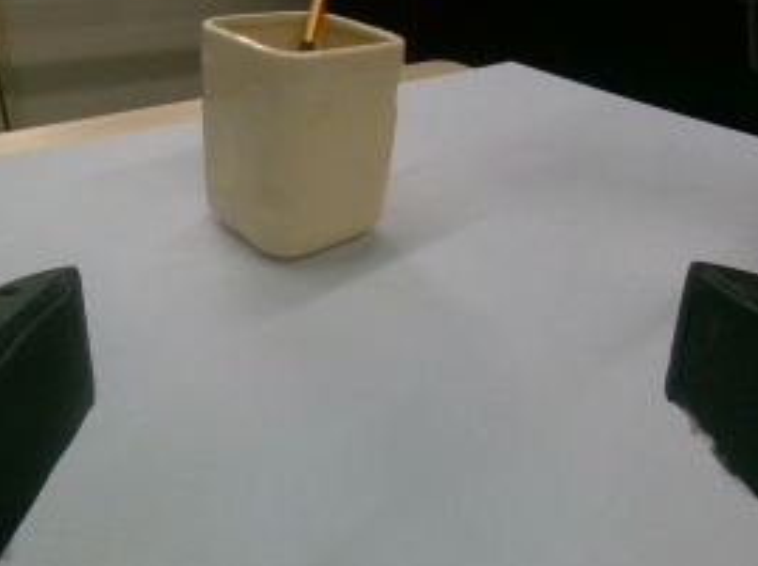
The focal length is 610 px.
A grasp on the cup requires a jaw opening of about 9.8 cm.
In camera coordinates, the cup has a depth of 27.5 cm.
